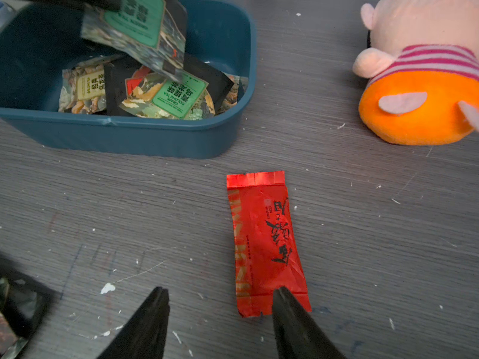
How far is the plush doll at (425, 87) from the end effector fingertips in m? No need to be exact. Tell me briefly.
Roughly 0.22m.
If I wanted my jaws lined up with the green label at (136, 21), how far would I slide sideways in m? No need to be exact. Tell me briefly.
Maybe 0.06m left.
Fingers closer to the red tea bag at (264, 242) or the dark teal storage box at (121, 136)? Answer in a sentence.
It's the red tea bag.
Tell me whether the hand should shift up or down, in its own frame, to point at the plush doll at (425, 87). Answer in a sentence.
It's up in the gripper's frame.
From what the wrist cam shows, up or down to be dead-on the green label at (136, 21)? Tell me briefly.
Looks like up.
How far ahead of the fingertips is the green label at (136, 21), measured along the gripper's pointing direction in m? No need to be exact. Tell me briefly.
Something like 0.11m.
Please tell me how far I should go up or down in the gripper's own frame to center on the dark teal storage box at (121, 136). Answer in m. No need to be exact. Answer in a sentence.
Go 0.04m up.
